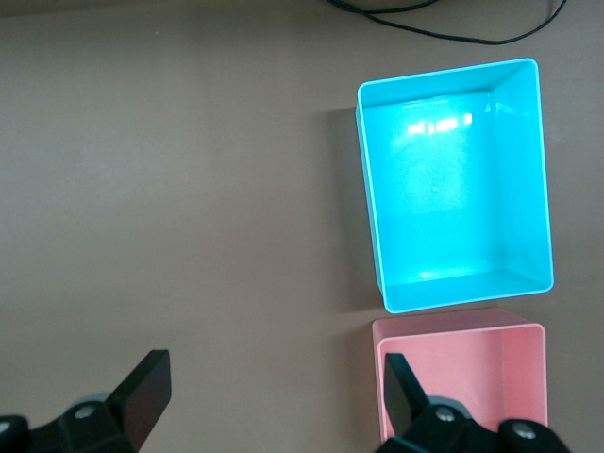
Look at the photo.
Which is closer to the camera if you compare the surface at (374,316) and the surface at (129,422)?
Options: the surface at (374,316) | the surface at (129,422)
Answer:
the surface at (129,422)
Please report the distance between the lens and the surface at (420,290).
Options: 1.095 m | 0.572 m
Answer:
0.572 m
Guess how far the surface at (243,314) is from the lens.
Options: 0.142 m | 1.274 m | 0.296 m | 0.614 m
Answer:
0.614 m
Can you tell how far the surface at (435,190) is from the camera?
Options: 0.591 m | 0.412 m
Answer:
0.591 m
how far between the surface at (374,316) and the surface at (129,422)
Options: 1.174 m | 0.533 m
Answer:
0.533 m
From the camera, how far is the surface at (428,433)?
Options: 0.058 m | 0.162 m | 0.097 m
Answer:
0.097 m
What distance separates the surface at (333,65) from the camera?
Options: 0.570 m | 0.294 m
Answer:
0.570 m
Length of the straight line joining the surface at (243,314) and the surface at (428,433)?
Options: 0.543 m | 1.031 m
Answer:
0.543 m
